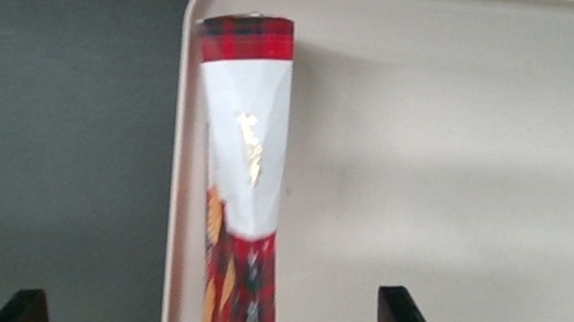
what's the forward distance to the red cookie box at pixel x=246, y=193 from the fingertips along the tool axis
7.2 centimeters
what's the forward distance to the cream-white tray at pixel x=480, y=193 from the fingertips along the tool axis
17.2 centimeters
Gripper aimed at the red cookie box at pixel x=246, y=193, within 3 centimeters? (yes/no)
Yes
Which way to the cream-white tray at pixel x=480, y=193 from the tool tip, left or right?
Right
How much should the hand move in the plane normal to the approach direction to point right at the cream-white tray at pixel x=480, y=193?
Right 15.1 centimeters; down 2.5 centimeters
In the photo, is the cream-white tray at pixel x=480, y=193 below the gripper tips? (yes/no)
No
